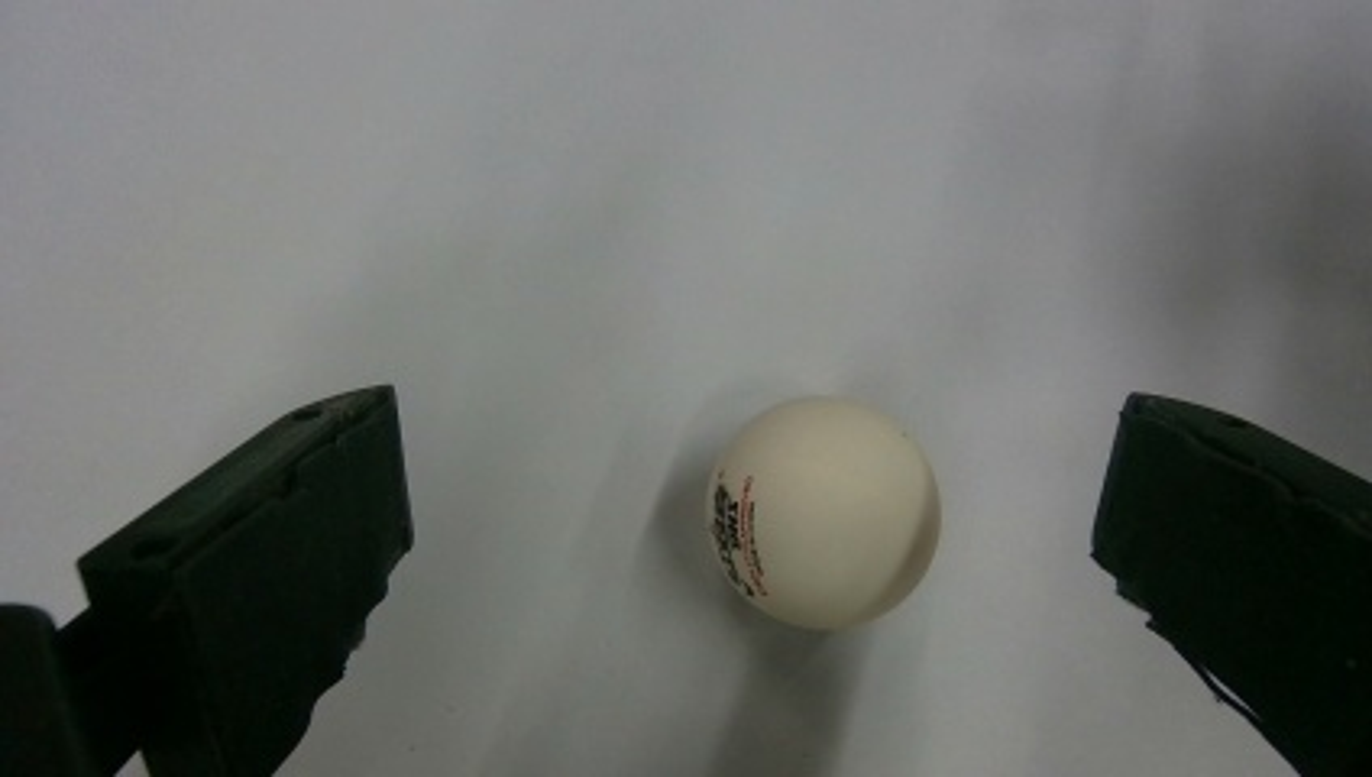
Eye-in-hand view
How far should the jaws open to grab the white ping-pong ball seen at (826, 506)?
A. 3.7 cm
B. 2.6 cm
A. 3.7 cm
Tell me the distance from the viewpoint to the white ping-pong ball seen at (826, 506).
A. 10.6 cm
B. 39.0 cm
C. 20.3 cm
A. 10.6 cm
